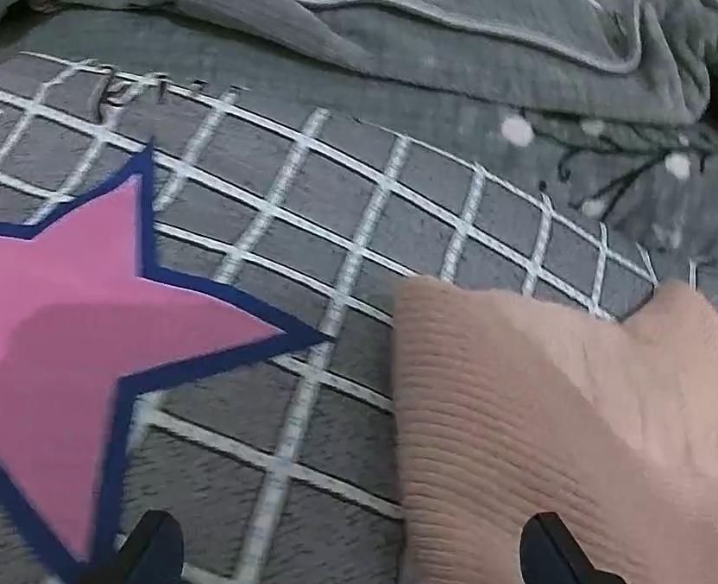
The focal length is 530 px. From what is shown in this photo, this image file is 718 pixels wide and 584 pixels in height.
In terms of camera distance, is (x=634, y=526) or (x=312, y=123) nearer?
(x=634, y=526)

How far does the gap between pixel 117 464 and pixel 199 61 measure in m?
0.23

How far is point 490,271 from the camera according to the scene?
0.827ft

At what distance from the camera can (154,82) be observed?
23.4 centimetres

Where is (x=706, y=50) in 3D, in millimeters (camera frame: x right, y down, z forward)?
(232, -176, 279)

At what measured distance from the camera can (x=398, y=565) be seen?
128 mm

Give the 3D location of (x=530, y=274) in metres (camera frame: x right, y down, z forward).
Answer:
(0.086, -0.011, 0.258)

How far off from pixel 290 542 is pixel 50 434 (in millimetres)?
73

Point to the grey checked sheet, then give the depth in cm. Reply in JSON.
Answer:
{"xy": [274, 523], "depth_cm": 12.7}

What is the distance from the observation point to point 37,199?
0.642 feet

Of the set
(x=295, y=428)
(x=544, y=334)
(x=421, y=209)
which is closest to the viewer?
(x=295, y=428)

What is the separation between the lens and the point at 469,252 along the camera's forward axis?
0.826 ft

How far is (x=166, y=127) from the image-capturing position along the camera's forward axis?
0.746 feet

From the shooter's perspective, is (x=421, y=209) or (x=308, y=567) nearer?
(x=308, y=567)

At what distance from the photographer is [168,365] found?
0.512ft

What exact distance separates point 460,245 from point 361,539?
0.513ft

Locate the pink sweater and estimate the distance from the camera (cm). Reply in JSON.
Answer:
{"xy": [637, 471], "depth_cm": 15.1}

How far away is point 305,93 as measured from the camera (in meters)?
0.28

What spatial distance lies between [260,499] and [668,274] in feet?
0.95
